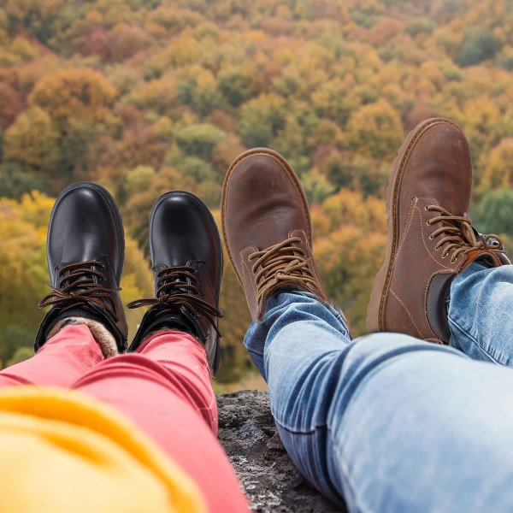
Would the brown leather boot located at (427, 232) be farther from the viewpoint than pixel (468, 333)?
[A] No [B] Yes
[B]
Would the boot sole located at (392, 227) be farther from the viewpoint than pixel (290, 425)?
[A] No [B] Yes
[B]
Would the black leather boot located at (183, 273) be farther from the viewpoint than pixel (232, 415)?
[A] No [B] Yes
[B]
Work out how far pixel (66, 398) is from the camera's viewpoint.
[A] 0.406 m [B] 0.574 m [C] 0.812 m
[B]
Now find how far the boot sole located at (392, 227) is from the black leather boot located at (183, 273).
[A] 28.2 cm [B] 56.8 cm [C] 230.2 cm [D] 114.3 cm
[A]
